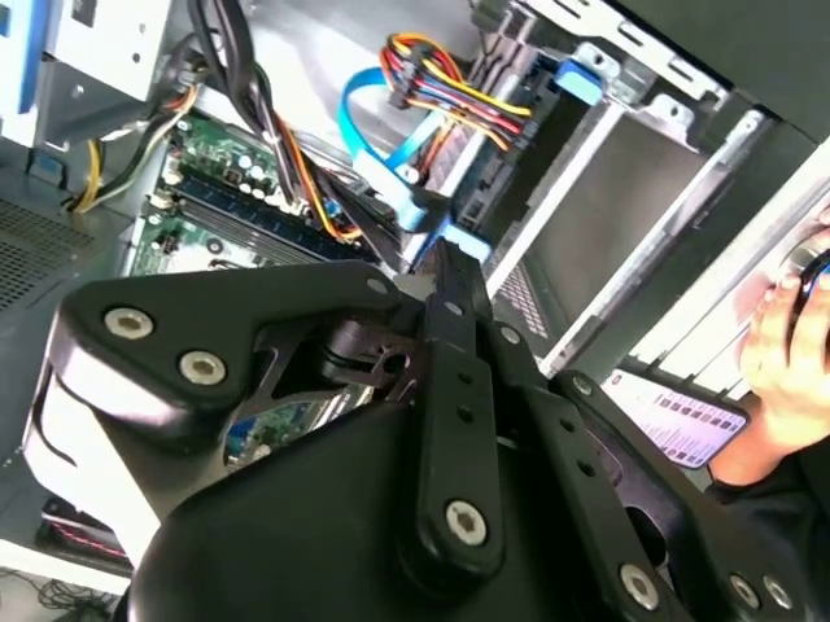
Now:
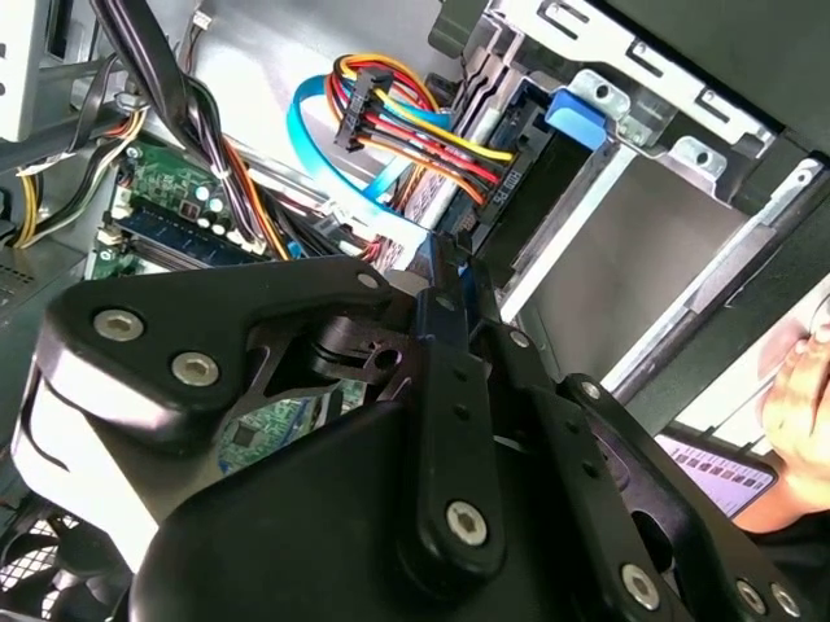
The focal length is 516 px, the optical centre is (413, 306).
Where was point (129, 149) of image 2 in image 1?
[180, 122]
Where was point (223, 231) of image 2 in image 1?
[263, 195]
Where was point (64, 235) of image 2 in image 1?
[115, 202]
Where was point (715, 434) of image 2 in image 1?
[695, 381]
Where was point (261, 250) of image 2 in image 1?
[298, 211]
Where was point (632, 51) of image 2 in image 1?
[621, 27]
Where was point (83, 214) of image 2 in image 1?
[133, 183]
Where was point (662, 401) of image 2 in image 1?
[646, 309]
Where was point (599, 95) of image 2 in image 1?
[596, 62]
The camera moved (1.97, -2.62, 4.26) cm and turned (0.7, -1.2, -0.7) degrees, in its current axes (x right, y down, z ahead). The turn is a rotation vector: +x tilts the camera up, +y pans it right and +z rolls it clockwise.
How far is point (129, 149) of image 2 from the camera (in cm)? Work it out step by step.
In image 1: (180, 122)
Lens distortion: small
Without the rotation = (180, 122) rotated by (-0.7, 1.2, 0.7) degrees = (196, 128)
Disparity in x = 196 - 129 = 67 px
Pixels from centre = 196 - 413 = -217 px
Depth = (focal length * move right - pixels from centre * move ahead) / disparity = (516 * 1.97 - (-217) * 4.26) / 67 = (1016.52 - (-924.42)) / 67 = 1940.94 / 67 = 29.0 cm
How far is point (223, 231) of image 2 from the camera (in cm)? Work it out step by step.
In image 1: (263, 195)
Lens distortion: small
Without the rotation = (263, 195) rotated by (-0.7, 1.2, 0.7) degrees = (276, 200)
Disparity in x = 276 - 223 = 53 px
Pixels from centre = 276 - 413 = -137 px
Depth = (focal length * move right - pixels from centre * move ahead) / disparity = (516 * 1.97 - (-137) * 4.26) / 53 = (1016.52 - (-583.62)) / 53 = 1600.14 / 53 = 30.2 cm
